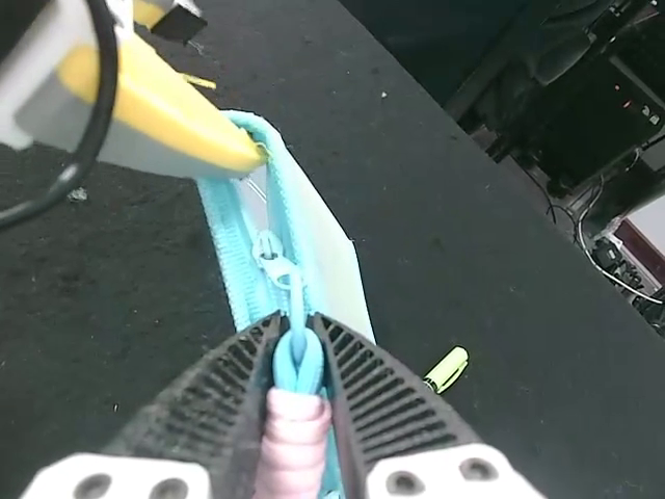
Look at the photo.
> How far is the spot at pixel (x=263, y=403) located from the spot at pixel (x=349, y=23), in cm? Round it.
44 cm
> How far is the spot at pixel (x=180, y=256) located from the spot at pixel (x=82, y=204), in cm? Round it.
7 cm
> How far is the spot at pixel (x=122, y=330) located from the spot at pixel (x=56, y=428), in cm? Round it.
6 cm
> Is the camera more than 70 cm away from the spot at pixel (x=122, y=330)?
No
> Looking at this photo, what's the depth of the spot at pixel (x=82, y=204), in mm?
300 mm
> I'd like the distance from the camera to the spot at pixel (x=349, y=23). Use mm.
460 mm
